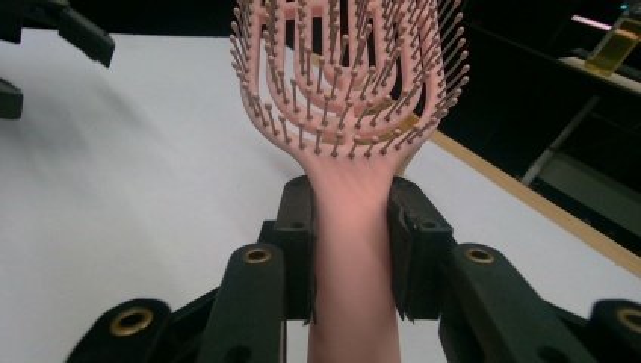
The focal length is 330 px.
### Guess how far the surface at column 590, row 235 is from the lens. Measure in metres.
Estimated at 0.404 metres.

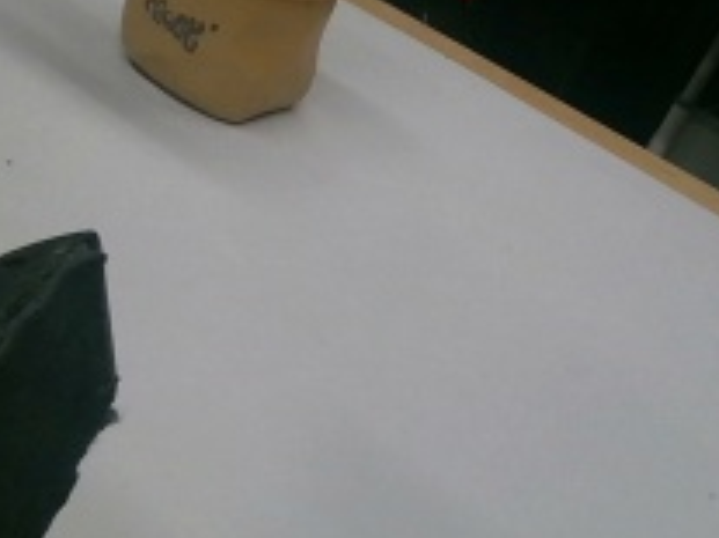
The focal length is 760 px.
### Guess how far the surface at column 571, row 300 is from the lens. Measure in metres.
Estimated at 0.289 metres.

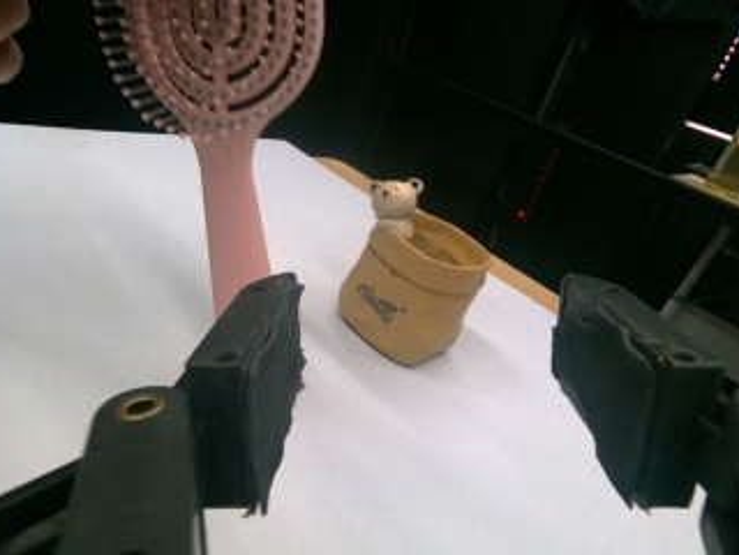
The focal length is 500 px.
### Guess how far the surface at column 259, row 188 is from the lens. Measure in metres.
Estimated at 0.508 metres.

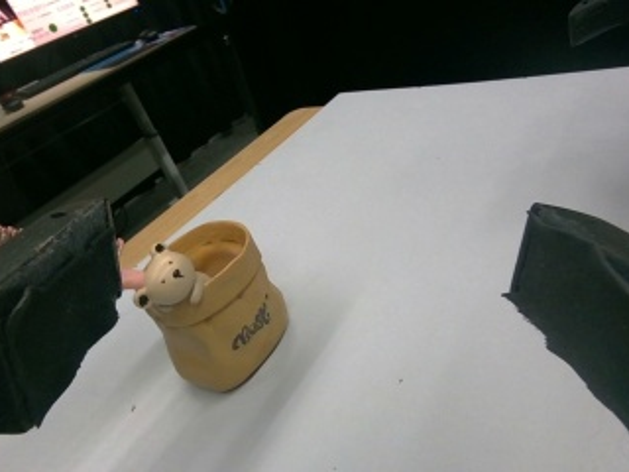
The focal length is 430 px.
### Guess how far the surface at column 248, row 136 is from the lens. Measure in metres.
Estimated at 2.419 metres.

